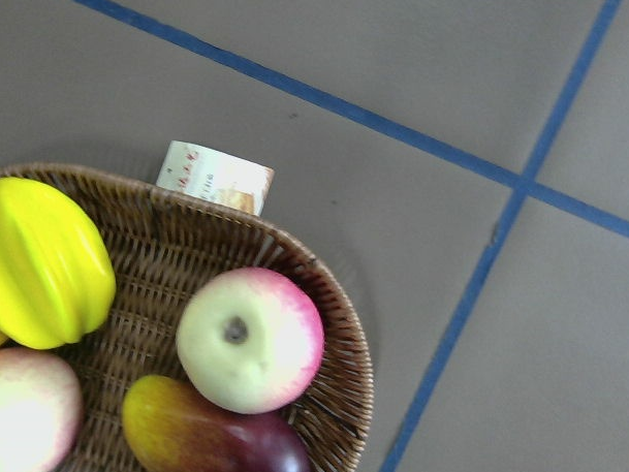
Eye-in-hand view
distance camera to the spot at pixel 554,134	31 cm
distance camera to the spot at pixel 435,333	32 cm
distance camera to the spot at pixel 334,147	32 cm
